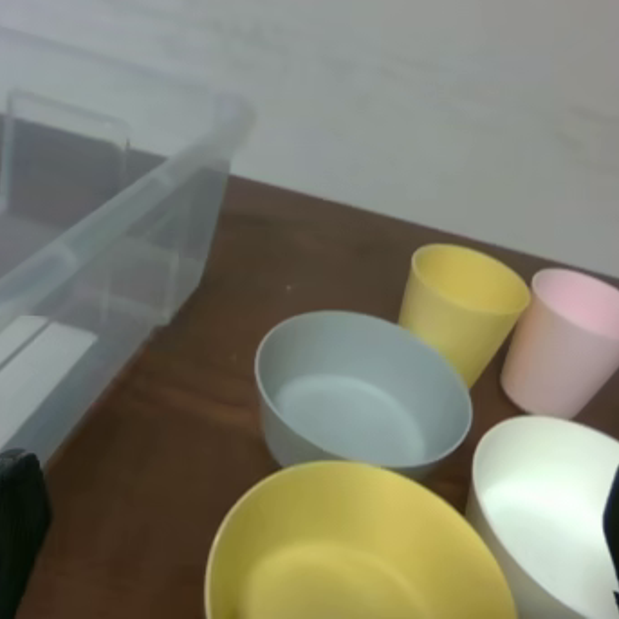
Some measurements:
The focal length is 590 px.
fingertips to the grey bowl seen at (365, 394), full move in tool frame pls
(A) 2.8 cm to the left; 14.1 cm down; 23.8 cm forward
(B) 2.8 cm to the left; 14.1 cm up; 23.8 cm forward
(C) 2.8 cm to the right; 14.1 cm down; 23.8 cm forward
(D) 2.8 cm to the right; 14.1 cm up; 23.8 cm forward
(C) 2.8 cm to the right; 14.1 cm down; 23.8 cm forward

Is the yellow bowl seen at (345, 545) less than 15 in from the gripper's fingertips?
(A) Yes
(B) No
(A) Yes

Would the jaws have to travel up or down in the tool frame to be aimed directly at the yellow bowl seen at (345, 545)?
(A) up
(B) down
(B) down

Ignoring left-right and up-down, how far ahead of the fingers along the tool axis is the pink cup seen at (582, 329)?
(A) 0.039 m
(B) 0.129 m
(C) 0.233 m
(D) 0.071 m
(C) 0.233 m

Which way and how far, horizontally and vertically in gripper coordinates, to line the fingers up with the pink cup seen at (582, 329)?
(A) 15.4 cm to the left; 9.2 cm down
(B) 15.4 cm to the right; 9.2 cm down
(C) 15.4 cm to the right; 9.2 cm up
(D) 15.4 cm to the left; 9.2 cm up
(B) 15.4 cm to the right; 9.2 cm down

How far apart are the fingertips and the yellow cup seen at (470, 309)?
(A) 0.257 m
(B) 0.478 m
(A) 0.257 m

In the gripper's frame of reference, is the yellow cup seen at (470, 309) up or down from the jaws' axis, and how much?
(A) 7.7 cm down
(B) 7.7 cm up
(A) 7.7 cm down

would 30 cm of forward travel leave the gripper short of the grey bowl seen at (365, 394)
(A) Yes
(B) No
(B) No

